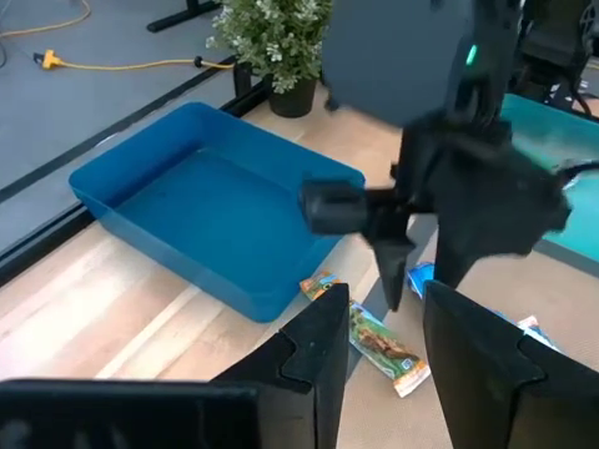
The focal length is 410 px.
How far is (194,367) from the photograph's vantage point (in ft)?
1.177

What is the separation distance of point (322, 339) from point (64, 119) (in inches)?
94.48

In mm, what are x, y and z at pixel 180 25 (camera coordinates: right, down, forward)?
(-824, -1391, 2904)

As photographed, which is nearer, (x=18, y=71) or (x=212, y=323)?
(x=212, y=323)

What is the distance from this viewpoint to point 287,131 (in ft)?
1.951

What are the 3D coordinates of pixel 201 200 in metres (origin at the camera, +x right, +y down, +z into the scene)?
(-0.115, -0.029, 0.494)

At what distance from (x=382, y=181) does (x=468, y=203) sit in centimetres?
31.3

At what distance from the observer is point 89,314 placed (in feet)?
1.290

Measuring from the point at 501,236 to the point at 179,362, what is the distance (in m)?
0.286

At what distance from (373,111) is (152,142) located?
0.376 meters

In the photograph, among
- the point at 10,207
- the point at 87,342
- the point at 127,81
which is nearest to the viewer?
the point at 87,342

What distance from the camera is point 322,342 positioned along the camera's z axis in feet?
0.229

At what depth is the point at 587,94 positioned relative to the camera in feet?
2.246

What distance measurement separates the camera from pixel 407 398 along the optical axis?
337 millimetres

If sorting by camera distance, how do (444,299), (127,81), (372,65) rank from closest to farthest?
(444,299) → (372,65) → (127,81)

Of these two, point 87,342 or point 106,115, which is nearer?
point 87,342

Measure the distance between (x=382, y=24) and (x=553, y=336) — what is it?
35.9cm

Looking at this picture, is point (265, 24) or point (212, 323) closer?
point (212, 323)

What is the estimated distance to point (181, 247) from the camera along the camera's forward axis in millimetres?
446

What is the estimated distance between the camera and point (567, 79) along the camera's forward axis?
1.819ft

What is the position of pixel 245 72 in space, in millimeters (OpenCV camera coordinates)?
(-85, -243, 658)

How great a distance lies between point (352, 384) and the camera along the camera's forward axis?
13.60 inches

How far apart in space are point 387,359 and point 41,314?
32.0 cm
